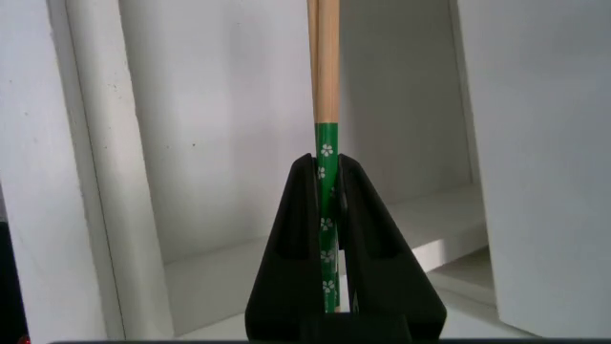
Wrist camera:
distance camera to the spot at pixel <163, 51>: 0.254 metres
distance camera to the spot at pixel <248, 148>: 0.275 metres
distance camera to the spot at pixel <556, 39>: 0.133 metres
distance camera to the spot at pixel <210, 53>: 0.262 metres
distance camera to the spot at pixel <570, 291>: 0.145 metres
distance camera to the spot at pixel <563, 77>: 0.133 metres
